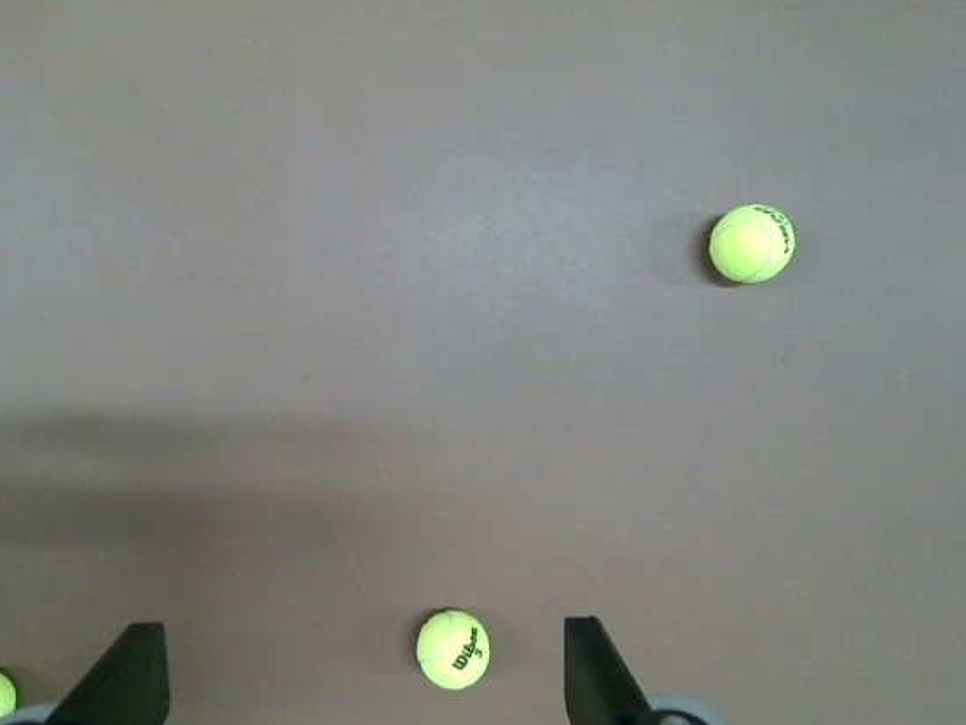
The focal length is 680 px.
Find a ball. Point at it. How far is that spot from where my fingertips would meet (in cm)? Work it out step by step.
Where the fingertips would meet: pixel (366, 629), depth ≈ 16.4 cm
Ball: pixel (451, 647), depth ≈ 61.1 cm
Ahead = object depth - fingertip depth = 61.1 - 16.4 = 44.7 cm
Right of the fingertips ≈ 4.7 cm
Down from the fingertips ≈ 17.9 cm
Distance = sqrt(ahead^2 + right^2 + down^2) = sqrt(44.7^2 + 4.7^2 + 17.9^2) = 48.4 cm
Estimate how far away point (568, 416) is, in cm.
64.2
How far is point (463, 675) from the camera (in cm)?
61.0
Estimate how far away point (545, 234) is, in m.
0.623
